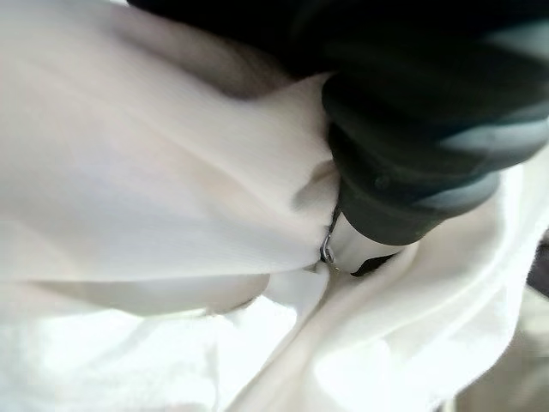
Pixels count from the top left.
Input: Give the depth of the spot at column 317, row 255 relative to the camera. Answer in cm. Tell me briefly.
Output: 8.7 centimeters or so.
Input: Please report the distance between the lens and the spot at column 468, row 239. Answer in cm. Tell me briefly.
Output: Maybe 7.5 centimeters.
Input: Can you tell how far the spot at column 448, row 159 is from the camera in cm? Tell me briefly.
Output: It's about 5.6 centimeters away.
Input: Looking at this photo, what's the depth of the spot at column 292, row 306 in cm? Tell me briefly.
Output: Estimated at 9.3 centimeters.
Input: how far is it the spot at column 448, row 159 to the spot at column 317, row 255
Answer in cm. Tell me briefly.
Output: Approximately 4.5 centimeters.
Input: Tell me the distance from the viewpoint to the spot at column 28, row 195. Answer in cm. Tell me briefly.
Output: Approximately 7.1 centimeters.
